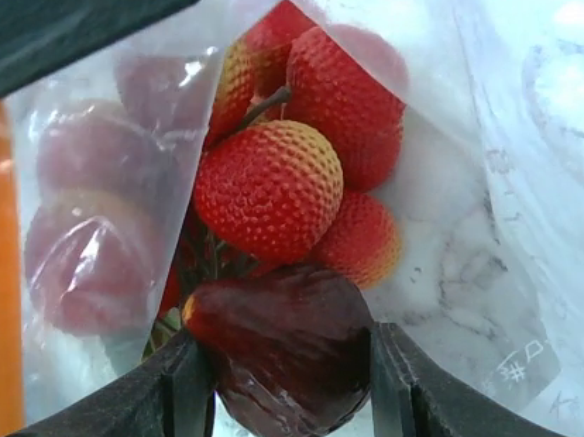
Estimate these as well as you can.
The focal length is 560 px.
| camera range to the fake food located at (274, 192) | 0.160 metres |
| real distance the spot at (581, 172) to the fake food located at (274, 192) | 0.097 metres |
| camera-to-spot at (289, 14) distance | 0.203 metres |
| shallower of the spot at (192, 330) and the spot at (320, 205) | the spot at (192, 330) |
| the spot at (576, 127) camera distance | 0.175 metres |
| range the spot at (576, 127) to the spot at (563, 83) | 0.016 metres |
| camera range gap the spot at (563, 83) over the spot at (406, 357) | 0.070 metres |
